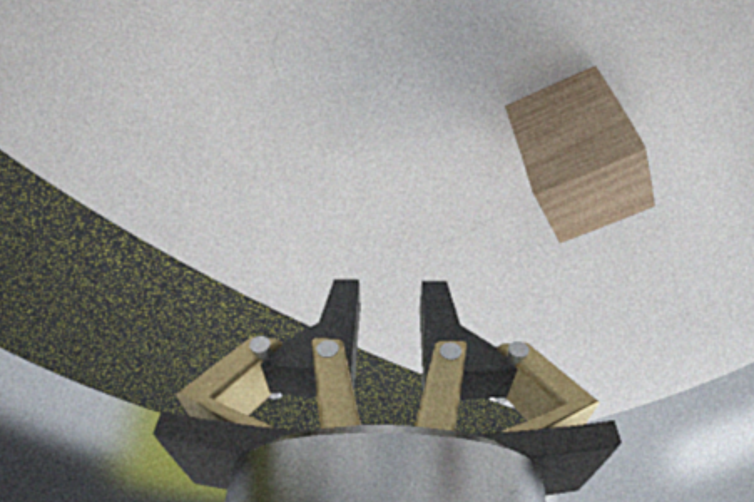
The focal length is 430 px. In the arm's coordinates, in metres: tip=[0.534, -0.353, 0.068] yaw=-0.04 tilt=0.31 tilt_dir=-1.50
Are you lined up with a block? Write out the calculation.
Block: pixel (580, 154)
Spot straight below the gripper: (387, 143)
Offset right in the image: about 0.053 m
Offset up in the image: about 0.027 m (measured in the arm's xy plane; from this camera angle, the point appears below the landing spot)
Image right, in the arm's axes = (cos(yaw), sin(yaw)) = (cos(-0.04), sin(-0.04)) = (0.999, -0.040)
Image up, in the arm's axes = (-sin(yaw), cos(yaw)) = (0.040, 0.999)
Move = offset right * image right + offset up * image up = 0.053 * (0.999, -0.040) + 0.027 * (0.040, 0.999) = (0.054, 0.025) m
Target = tip + move = (0.534, -0.353) + (0.054, 0.025) = (0.588, -0.328) m
Length of the move = sqrt(0.054^2 + 0.025^2) = 0.060 m
Lined up (within 0.02 m)? 0.060 >= 0.02, so no
